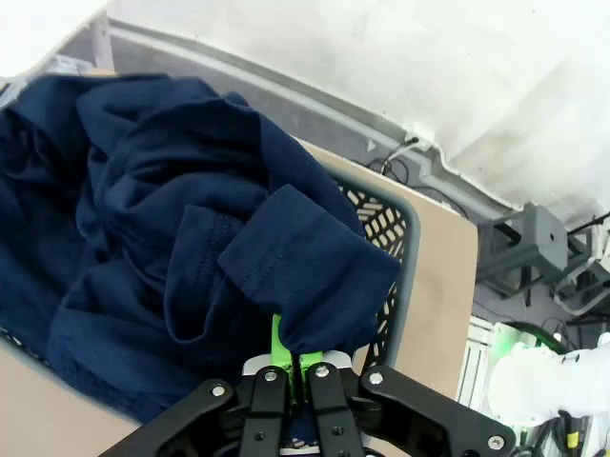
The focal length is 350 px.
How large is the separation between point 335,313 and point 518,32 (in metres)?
1.330

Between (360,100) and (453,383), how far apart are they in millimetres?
1396

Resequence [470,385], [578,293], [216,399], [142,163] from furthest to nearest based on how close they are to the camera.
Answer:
1. [578,293]
2. [470,385]
3. [142,163]
4. [216,399]

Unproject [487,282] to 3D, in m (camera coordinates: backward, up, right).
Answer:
(-1.516, -0.247, 0.898)

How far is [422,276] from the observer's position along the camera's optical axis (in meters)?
0.399

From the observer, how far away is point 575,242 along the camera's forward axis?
5.485 feet

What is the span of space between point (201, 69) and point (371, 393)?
1.703m

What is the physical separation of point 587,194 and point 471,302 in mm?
1581

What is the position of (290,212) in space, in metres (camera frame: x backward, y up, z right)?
(-0.131, 0.007, -0.005)

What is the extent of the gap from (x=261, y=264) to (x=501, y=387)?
2.010ft

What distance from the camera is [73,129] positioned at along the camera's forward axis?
0.172 meters

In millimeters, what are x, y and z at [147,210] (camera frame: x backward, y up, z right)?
(-136, 9, -66)

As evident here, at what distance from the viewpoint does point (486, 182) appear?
1546mm

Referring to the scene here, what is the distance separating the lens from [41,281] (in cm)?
17.2

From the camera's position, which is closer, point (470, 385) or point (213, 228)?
point (213, 228)

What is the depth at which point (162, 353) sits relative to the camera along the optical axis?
0.138 meters

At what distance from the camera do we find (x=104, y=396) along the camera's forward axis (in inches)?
5.66

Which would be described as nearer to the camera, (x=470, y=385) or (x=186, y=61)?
(x=470, y=385)

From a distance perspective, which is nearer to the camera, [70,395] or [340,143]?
[70,395]

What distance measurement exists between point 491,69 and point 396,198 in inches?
48.64

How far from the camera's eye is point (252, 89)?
4.977 ft

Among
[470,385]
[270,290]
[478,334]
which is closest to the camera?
[270,290]

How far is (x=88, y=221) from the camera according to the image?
7.16 inches
